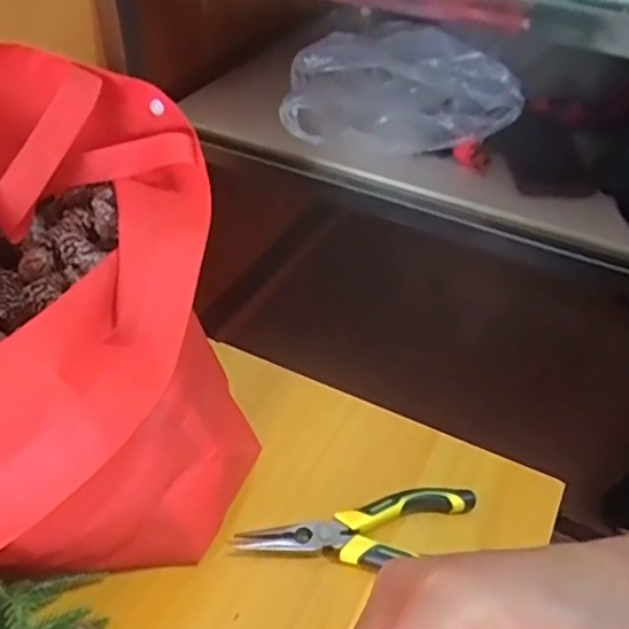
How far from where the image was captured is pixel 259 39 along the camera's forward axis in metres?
0.89

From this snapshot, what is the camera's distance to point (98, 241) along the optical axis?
0.47 metres

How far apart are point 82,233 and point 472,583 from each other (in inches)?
15.19

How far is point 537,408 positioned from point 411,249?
39.6 centimetres

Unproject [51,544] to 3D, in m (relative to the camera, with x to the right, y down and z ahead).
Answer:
(-0.150, 0.131, 0.374)

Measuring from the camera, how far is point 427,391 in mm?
1123

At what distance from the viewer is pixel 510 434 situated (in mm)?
1116

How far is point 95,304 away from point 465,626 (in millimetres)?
285

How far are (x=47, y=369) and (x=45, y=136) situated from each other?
19.0 cm

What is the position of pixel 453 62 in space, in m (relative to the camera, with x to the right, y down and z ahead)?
(0.138, -0.249, 0.650)

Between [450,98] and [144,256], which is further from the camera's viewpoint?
[450,98]

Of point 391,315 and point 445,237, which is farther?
point 391,315

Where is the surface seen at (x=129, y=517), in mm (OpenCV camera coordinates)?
(-109, 119, 387)

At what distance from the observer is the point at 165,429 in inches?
15.48

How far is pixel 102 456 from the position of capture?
13.25 inches

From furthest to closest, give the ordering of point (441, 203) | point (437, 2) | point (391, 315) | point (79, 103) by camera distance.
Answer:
point (391, 315)
point (441, 203)
point (437, 2)
point (79, 103)

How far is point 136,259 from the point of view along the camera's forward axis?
402mm

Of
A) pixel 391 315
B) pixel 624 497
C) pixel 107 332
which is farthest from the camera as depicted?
pixel 624 497

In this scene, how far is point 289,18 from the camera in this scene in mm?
888

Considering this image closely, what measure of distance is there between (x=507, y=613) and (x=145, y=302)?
284mm

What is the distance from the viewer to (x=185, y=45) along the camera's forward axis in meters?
0.89
